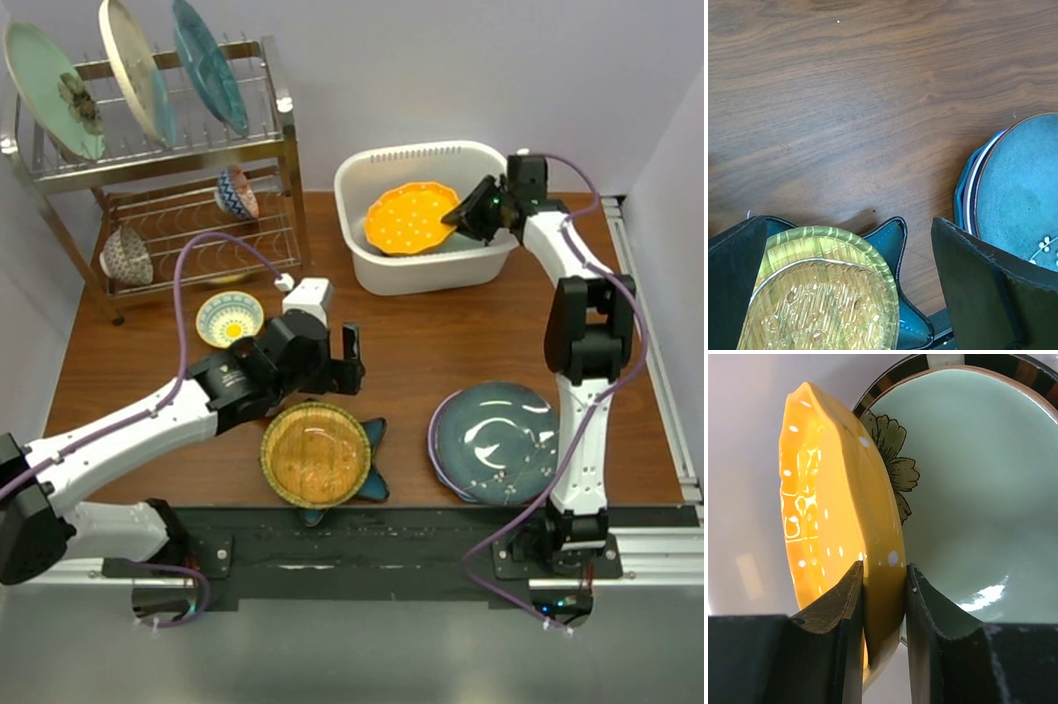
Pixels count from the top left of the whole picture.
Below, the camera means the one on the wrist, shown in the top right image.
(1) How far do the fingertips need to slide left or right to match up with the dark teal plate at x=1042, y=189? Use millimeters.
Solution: right by 232 mm
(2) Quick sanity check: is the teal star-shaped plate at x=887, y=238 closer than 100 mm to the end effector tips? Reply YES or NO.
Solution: NO
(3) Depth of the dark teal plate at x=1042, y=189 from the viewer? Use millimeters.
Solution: approximately 351 mm
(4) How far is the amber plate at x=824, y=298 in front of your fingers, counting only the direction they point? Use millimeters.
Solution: approximately 9 mm
